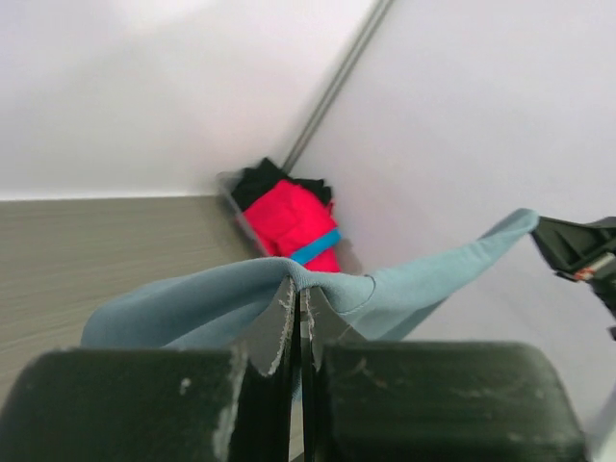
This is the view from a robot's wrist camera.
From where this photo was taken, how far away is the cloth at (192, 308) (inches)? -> Maybe 7.1 inches.
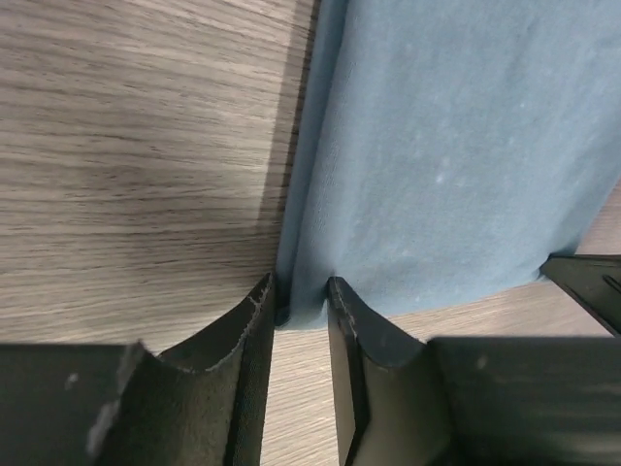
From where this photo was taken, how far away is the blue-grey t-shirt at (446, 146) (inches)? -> Maybe 6.5 inches.
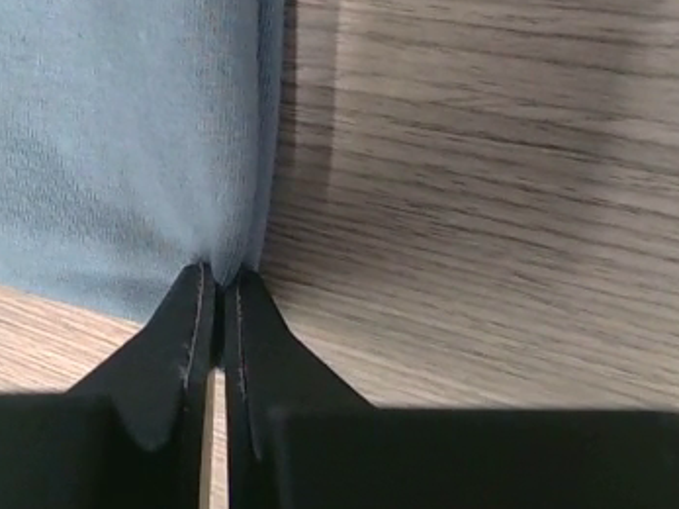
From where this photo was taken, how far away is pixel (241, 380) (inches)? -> Maybe 3.6 inches.
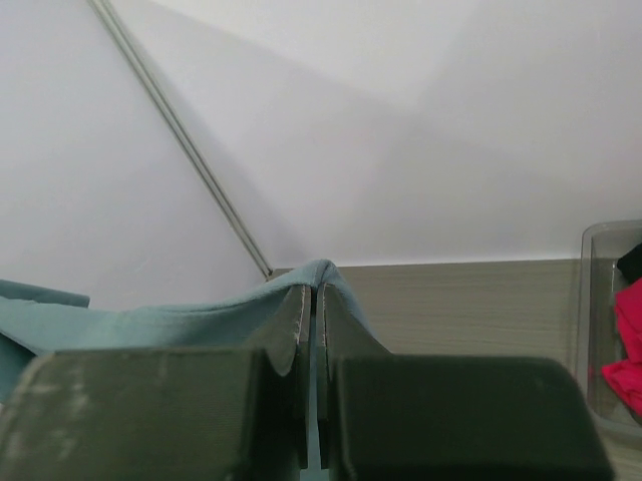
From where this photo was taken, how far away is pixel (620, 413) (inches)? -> Maybe 22.0 inches.
